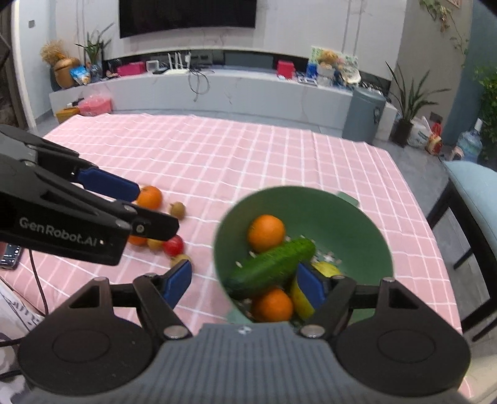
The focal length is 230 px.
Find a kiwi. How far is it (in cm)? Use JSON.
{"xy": [177, 209], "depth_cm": 33.6}
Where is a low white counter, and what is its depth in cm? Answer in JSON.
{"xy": [217, 89], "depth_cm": 162.2}
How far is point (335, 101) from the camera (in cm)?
152.1
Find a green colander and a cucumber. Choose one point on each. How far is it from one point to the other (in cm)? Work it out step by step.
Green colander: at (348, 217), depth: about 27.7 cm
Cucumber: at (273, 267), depth: about 21.8 cm
Offset in the image plane: about 11.3 cm
Depth offset = 27.7 - 21.8 = 5.9 cm
Straight-line distance = sqrt(offset in the image plane^2 + depth offset^2) = sqrt(11.3^2 + 5.9^2) = 12.7 cm
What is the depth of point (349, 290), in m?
0.081
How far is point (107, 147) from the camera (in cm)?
51.0
